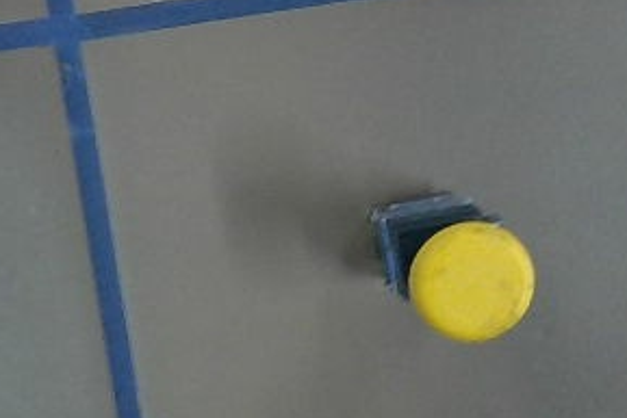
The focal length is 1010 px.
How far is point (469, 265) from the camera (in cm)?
31.4
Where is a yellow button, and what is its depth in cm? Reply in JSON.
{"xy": [474, 271], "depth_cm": 31.4}
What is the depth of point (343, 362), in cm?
39.7
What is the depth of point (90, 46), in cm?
37.8
